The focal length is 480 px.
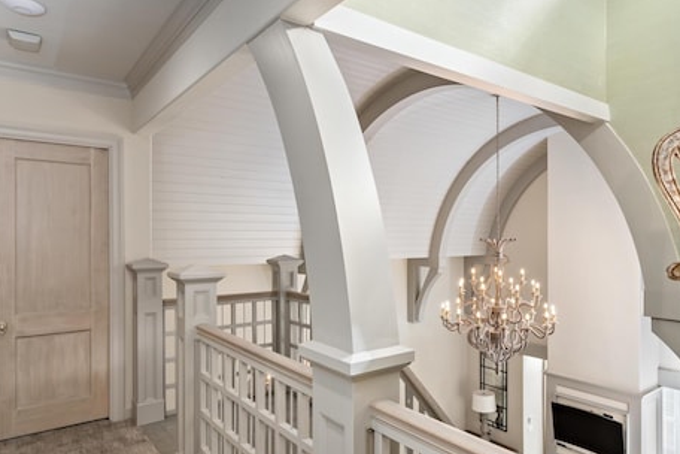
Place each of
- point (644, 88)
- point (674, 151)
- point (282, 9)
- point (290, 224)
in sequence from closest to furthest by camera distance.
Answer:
1. point (282, 9)
2. point (674, 151)
3. point (644, 88)
4. point (290, 224)

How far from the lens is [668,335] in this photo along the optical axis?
323 centimetres

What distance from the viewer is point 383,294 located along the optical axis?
1.64 metres

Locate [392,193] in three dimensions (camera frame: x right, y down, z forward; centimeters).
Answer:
(62, -38, 556)

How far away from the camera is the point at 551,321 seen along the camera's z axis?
4.00 meters

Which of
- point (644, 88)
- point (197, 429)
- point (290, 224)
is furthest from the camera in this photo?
point (290, 224)

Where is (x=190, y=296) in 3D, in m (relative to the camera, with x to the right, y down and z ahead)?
(-0.85, 0.40, 2.79)

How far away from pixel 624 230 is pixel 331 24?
164 inches

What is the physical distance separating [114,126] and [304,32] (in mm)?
2488

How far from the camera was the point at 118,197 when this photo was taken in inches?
147

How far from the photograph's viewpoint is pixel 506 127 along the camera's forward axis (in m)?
5.52

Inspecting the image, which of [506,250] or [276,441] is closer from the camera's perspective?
[276,441]

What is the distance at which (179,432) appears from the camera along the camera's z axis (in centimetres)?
278

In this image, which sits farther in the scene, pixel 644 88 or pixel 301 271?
pixel 301 271

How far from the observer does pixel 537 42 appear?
2.93 meters

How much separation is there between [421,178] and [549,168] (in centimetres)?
151

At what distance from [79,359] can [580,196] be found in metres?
4.99

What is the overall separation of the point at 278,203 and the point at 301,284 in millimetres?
1789

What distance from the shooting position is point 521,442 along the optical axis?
7.32m

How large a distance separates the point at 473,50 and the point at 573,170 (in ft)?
10.9

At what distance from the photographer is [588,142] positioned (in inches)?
141

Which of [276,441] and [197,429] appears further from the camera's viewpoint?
[197,429]

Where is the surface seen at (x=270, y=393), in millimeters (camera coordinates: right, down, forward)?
(-325, 793, 2266)
